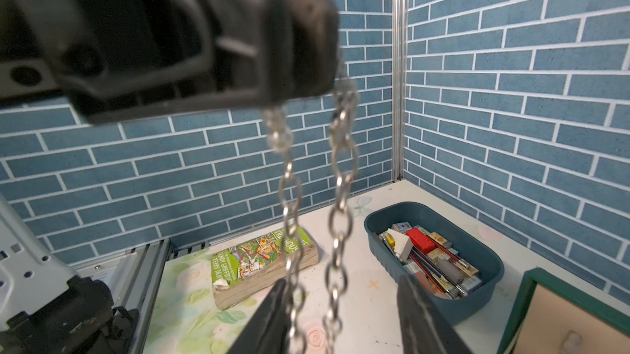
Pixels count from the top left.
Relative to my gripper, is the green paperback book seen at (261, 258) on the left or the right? left
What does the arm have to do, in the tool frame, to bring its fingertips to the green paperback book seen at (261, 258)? left 161 millimetres / down 307 millimetres / forward 274 millimetres
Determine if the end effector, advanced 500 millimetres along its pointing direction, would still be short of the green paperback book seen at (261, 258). no
